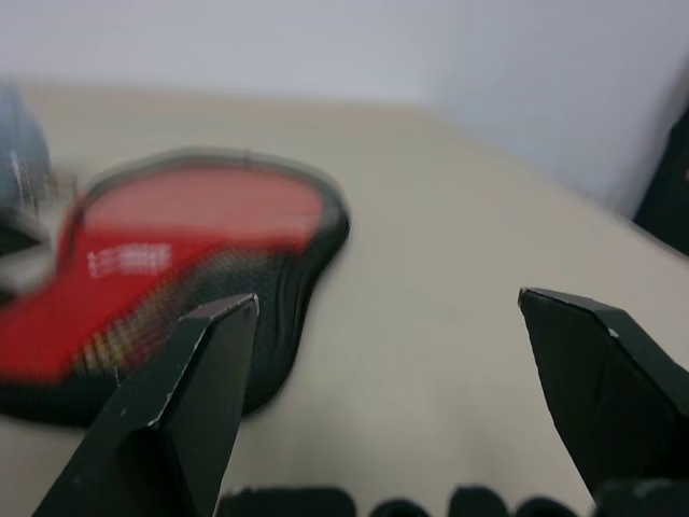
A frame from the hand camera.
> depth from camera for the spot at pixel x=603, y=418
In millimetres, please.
71 millimetres
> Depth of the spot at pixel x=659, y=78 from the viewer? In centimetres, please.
84.3 centimetres
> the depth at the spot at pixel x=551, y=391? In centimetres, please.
8.8 centimetres
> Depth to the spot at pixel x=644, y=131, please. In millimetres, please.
893 millimetres
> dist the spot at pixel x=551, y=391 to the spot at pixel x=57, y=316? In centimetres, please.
17.6 centimetres
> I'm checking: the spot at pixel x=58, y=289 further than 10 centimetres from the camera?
yes
